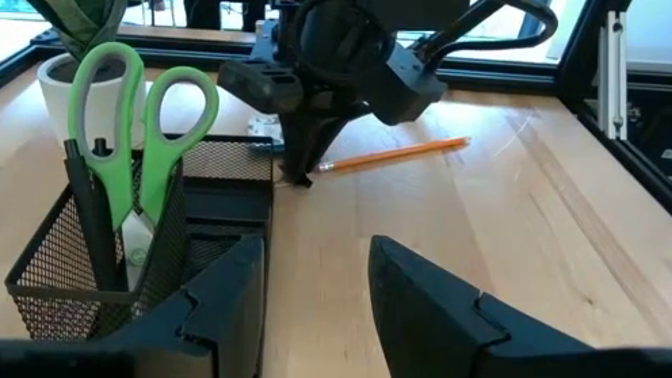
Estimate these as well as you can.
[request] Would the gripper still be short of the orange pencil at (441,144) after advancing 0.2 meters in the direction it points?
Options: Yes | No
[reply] Yes
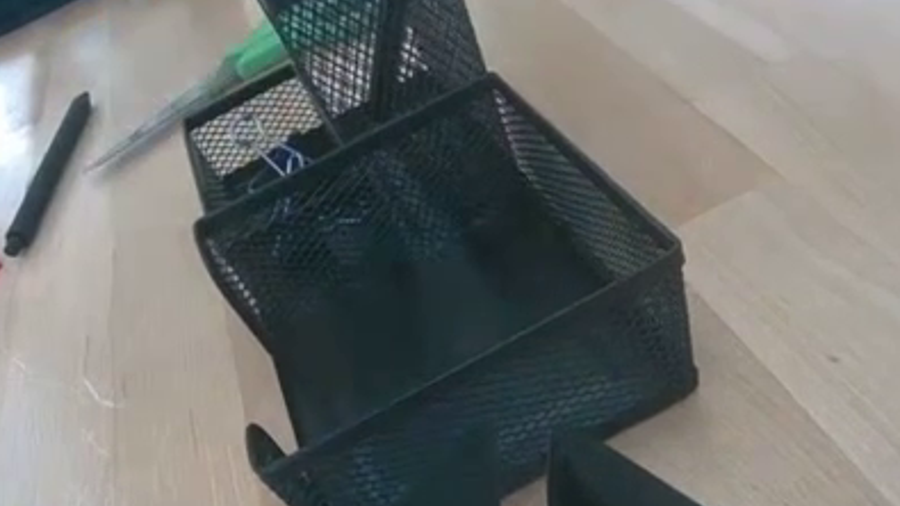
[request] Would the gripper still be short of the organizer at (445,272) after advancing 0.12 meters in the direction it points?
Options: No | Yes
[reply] Yes
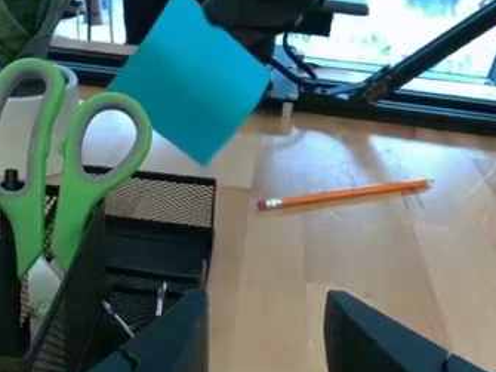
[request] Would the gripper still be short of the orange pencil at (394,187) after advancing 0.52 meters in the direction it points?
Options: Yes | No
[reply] No
